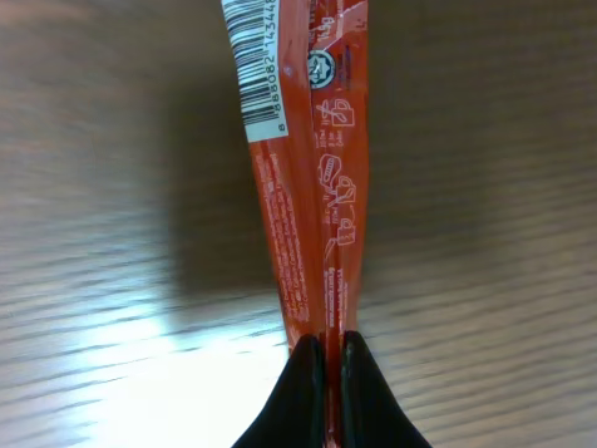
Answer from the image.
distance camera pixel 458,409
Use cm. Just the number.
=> 13.0
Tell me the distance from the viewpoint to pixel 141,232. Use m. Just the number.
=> 0.111
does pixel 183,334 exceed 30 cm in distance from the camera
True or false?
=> False
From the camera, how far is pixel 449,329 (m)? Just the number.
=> 0.125
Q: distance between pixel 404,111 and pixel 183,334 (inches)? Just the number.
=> 3.5
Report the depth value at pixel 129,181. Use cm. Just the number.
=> 10.9
